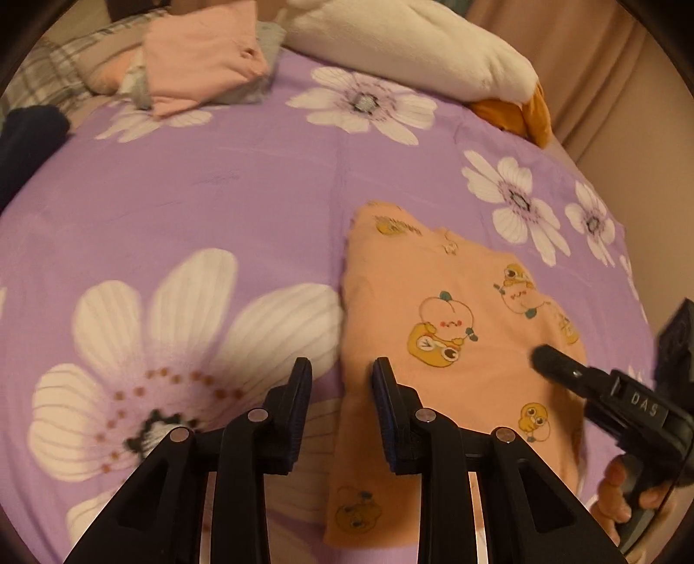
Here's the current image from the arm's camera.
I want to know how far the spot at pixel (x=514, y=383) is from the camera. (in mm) 139 mm
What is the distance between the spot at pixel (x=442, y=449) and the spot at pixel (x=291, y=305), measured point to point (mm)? 126 mm
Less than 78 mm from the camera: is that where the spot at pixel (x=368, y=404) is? Nope
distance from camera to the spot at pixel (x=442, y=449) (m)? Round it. 0.06 m
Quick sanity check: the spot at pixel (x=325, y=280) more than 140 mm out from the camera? Yep
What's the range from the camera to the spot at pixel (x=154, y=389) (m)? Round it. 0.12 m
